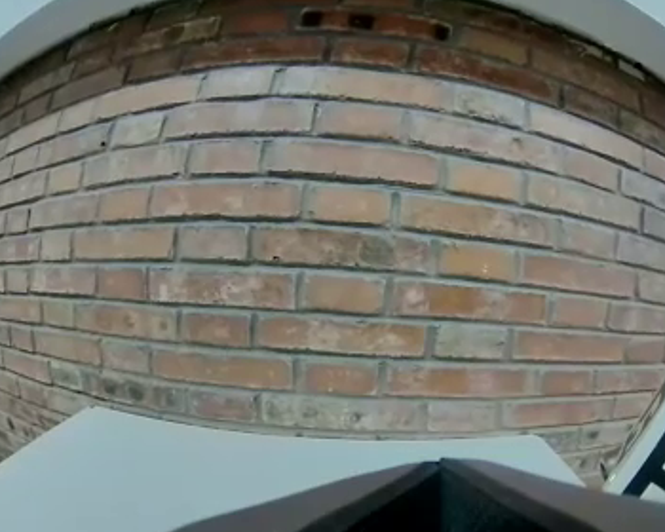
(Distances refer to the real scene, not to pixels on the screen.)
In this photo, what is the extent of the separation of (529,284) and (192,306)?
1.617ft

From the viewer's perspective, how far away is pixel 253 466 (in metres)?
0.335

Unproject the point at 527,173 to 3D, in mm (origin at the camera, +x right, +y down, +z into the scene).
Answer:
(269, -148, 352)

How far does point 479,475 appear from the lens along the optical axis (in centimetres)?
6.9

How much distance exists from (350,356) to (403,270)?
140 mm

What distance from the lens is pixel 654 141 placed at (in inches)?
12.00

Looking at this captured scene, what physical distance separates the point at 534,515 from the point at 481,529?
25 millimetres

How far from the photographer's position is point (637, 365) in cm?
30.3

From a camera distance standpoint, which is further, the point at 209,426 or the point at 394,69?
the point at 209,426

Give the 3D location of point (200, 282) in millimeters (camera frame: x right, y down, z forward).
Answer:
(-190, 19, 429)

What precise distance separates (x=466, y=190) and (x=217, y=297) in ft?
1.237

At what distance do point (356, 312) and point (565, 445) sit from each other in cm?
44.5

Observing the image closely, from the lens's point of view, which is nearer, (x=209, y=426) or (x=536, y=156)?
(x=536, y=156)

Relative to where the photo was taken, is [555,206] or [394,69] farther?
[394,69]

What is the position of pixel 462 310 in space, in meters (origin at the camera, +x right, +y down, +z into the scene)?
(0.177, 0.059, 0.366)

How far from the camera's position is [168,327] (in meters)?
0.439

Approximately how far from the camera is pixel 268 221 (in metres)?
0.413

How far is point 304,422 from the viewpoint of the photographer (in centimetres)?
40.3

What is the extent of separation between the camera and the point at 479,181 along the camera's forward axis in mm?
365

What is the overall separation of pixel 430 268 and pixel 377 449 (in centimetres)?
27.2

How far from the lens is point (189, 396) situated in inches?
17.10
